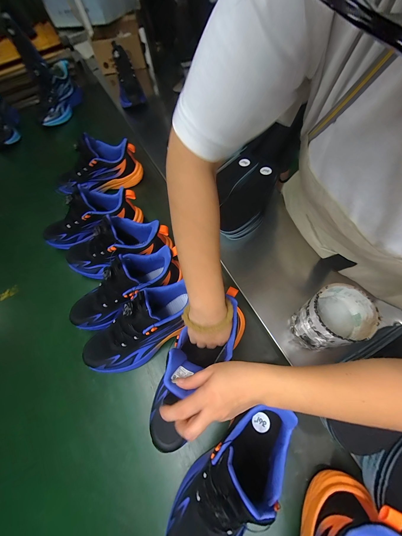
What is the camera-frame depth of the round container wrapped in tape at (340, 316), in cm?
33.9
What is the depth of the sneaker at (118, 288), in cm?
42.2
